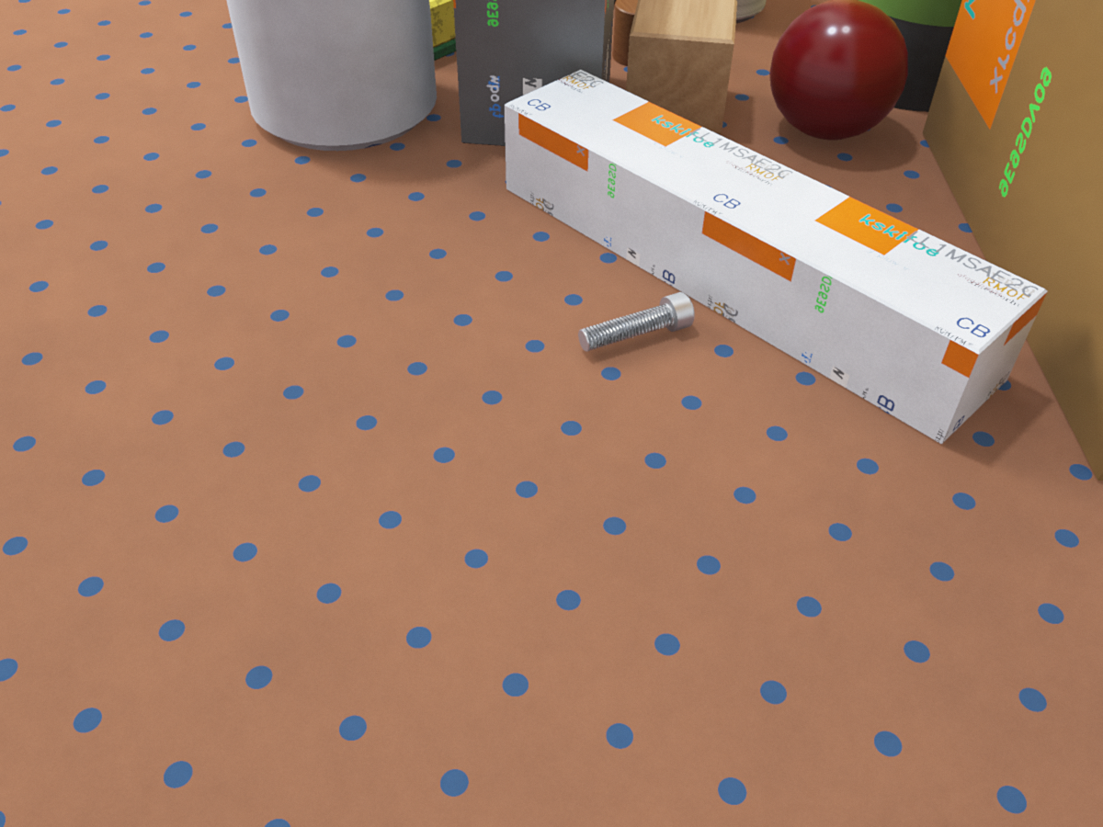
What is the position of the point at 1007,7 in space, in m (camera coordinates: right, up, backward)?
(0.166, 0.147, -0.364)

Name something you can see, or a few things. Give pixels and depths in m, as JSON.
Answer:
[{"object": "ball", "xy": [838, 69], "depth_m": 0.401}, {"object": "block", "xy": [683, 57], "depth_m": 0.421}]

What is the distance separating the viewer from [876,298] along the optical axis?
0.301 m

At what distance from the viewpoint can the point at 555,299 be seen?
361mm

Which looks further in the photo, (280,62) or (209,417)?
(280,62)

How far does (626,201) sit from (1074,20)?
6.03 inches

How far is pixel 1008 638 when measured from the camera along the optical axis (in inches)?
10.32

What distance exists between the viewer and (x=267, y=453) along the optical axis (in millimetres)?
306

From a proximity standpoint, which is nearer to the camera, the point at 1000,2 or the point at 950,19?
the point at 1000,2

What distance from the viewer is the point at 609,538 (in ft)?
0.932

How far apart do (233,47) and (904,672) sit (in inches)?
16.90

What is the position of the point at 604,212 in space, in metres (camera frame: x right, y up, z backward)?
(0.020, 0.075, -0.373)

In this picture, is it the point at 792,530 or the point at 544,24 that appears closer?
the point at 792,530

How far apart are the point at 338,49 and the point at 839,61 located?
0.199m

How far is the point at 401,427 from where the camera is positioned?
314 millimetres

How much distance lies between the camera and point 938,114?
1.402 ft

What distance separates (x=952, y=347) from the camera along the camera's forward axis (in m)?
0.290

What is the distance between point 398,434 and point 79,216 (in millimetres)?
181
